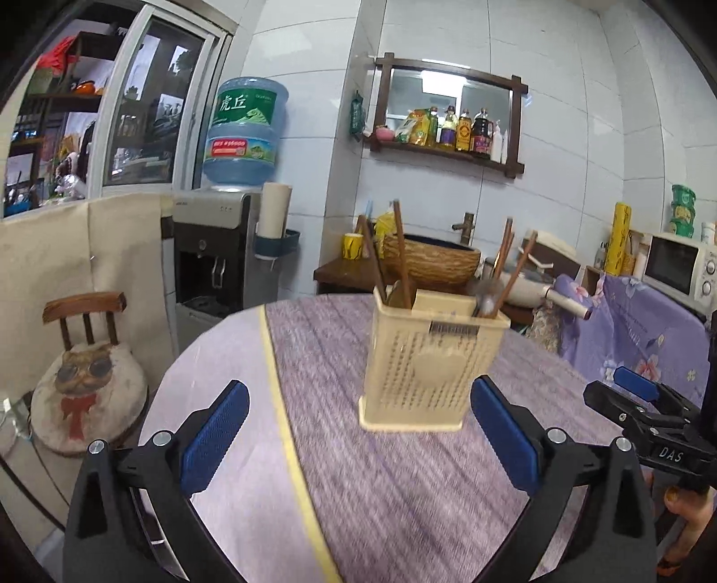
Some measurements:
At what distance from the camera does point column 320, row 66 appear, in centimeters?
The depth is 74.5 centimeters.
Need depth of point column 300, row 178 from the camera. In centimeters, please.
That's 90.7 centimeters.
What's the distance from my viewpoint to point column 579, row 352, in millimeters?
It's 679 millimeters away.
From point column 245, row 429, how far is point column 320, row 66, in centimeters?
That's roughly 113.1 centimeters.
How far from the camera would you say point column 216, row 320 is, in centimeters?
Its depth is about 82.1 centimeters.
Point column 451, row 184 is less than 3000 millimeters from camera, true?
Yes.
